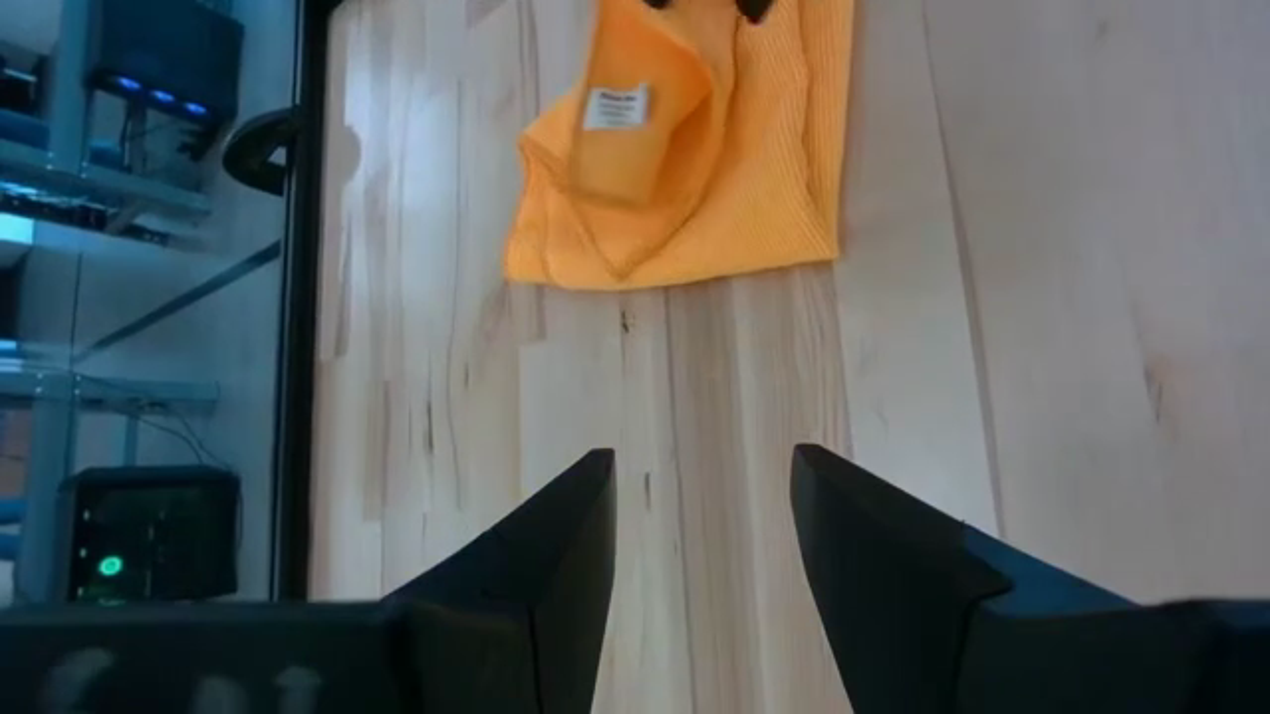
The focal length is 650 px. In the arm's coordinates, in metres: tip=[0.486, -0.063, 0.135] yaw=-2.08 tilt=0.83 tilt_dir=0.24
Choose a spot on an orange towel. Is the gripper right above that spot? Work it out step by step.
Orange towel: pixel (681, 157)
Going straight down, the gripper lands at: (916, 491)
Gap right in the picture: about -0.071 m
Gap up in the picture: about 0.136 m
Picture right, in the arm's axes = (cos(yaw), sin(yaw)) = (cos(-2.08), sin(-2.08)) = (-0.487, -0.873)
Picture up, in the arm's axes = (-sin(yaw), cos(yaw)) = (0.873, -0.487)
Move = gap right * picture right + gap up * picture up = -0.071 * (-0.487, -0.873) + 0.136 * (0.873, -0.487) = (0.153, -0.004) m
Target = tip + move = (0.486, -0.063) + (0.153, -0.004) = (0.639, -0.067) m
Distance to move = sqrt(0.153^2 + (-0.004)^2) = 0.153 m
Lined up (within 0.02 m)? 0.153 >= 0.02, so no
